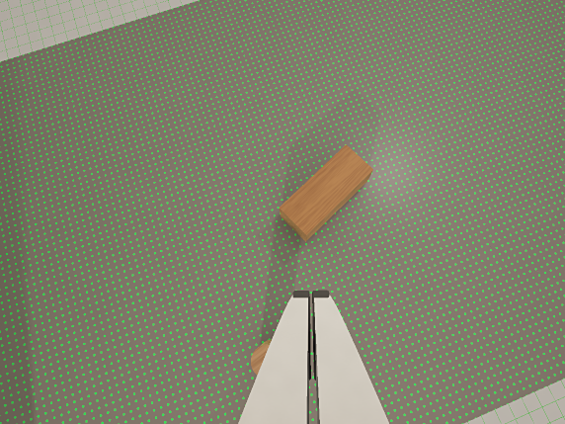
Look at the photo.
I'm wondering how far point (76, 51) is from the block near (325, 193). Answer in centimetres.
About 44.4 cm.
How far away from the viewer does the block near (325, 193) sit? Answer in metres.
It's 0.485 m away.
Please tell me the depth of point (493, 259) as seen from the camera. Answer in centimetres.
50.0 cm or so.
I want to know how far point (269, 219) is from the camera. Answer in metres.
Approximately 0.526 m.
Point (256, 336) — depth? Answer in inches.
The depth is 19.3 in.
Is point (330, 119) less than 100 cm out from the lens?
yes
